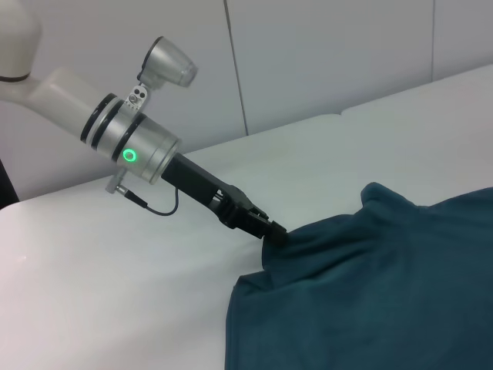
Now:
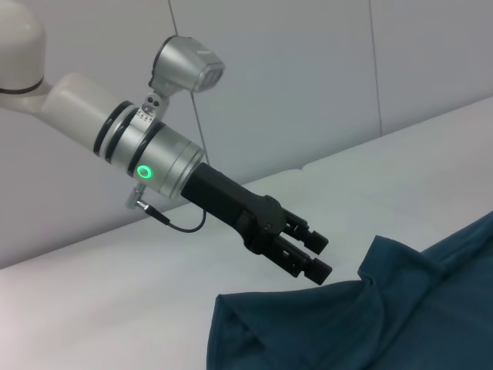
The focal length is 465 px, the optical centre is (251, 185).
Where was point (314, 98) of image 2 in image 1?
[363, 36]
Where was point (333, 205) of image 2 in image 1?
[373, 160]
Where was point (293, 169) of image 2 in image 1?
[331, 114]
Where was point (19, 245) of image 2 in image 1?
[51, 176]
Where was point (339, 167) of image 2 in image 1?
[382, 116]
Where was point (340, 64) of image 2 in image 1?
out of view
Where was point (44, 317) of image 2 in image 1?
[74, 255]
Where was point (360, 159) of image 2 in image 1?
[406, 107]
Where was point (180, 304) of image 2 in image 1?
[208, 256]
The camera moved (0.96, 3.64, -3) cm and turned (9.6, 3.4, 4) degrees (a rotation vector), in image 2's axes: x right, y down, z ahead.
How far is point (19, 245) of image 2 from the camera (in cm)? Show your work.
Same point in image 1: (51, 176)
Lens distortion: small
With the camera's turn undone = (51, 176) rotated by (-9.6, -3.4, -4) degrees = (17, 271)
Shift in y = 271 - 245 = 26 px
Pixels from centre = 271 - 185 = 86 px
Depth = (focal length * move down - pixels from centre * move ahead) / shift = (465 * 3.64 - 86 * (-3)) / 26 = (1692.6 - (-258)) / 26 = 1950.6 / 26 = 75.0 cm
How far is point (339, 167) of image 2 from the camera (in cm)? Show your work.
Same point in image 1: (382, 116)
Lens distortion: small
With the camera's turn undone = (382, 116) rotated by (-9.6, -3.4, -4) degrees = (349, 187)
Shift in y = 187 - 167 = 20 px
Pixels from centre = 187 - 185 = 2 px
Depth = (focal length * move down - pixels from centre * move ahead) / shift = (465 * 3.64 - 2 * (-3)) / 20 = (1692.6 - (-6)) / 20 = 1698.6 / 20 = 84.9 cm
